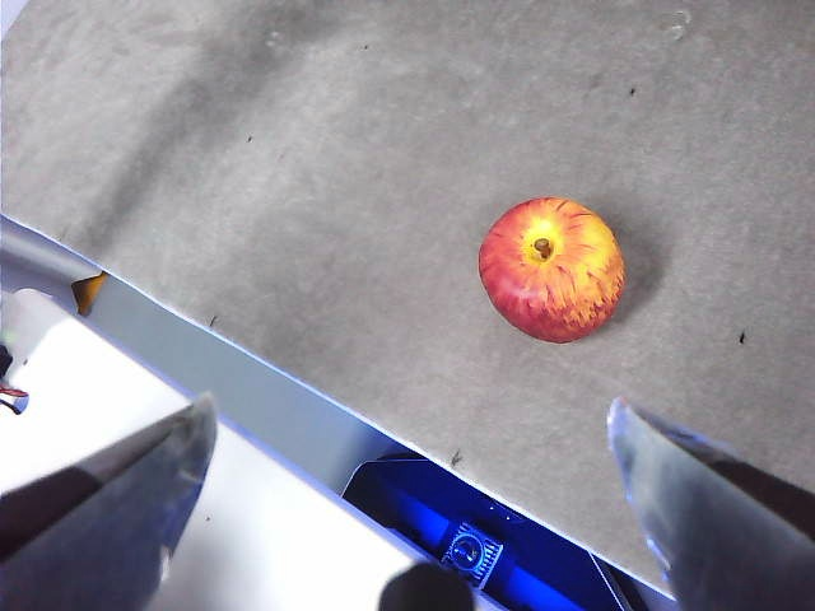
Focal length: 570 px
[request] In this image, is the apple narrower than 3.7 centimetres? Reply YES or NO.
[reply] NO
